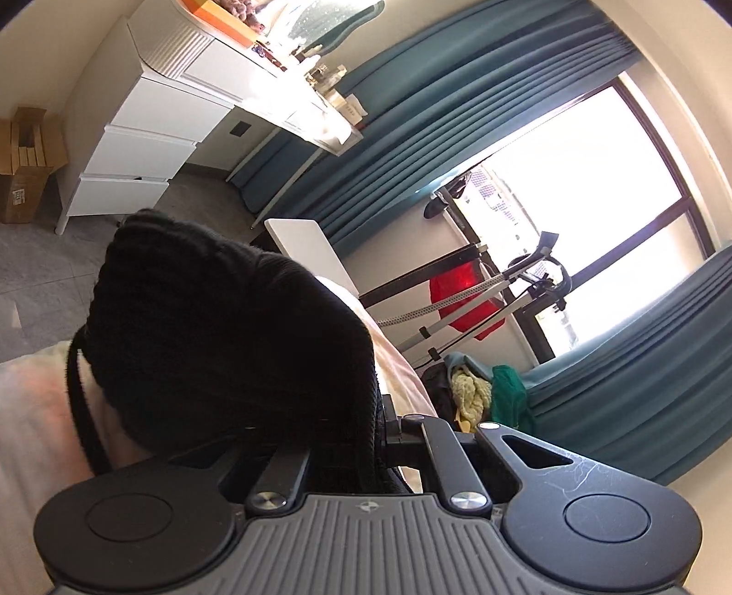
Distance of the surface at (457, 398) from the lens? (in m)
1.45 m
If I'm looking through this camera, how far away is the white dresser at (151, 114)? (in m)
0.70 m
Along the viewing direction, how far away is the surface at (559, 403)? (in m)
1.57 m
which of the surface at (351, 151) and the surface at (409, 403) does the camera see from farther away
the surface at (351, 151)
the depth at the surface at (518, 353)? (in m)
1.79 m
